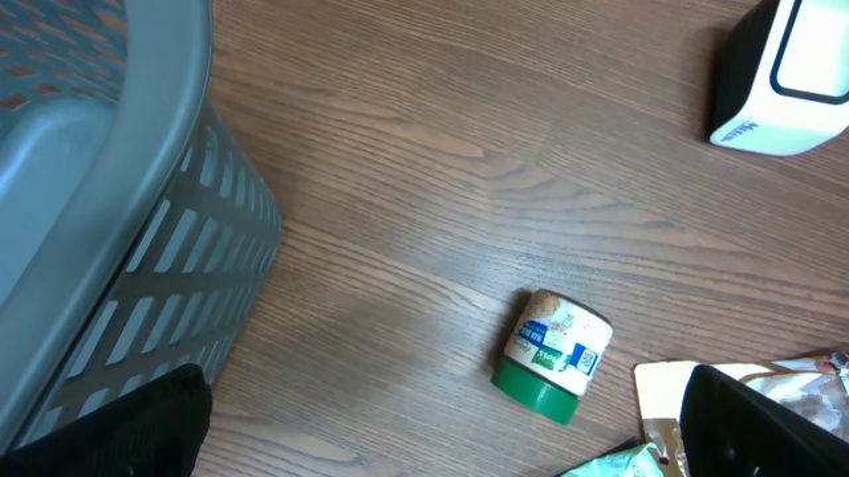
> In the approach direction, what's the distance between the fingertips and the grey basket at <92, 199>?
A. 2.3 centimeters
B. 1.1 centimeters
A. 2.3 centimeters
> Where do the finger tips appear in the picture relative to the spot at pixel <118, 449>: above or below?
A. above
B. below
A. above
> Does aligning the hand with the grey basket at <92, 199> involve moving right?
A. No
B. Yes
A. No
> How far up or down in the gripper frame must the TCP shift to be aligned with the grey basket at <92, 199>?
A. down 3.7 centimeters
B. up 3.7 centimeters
B. up 3.7 centimeters
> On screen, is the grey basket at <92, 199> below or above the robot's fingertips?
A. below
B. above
B. above
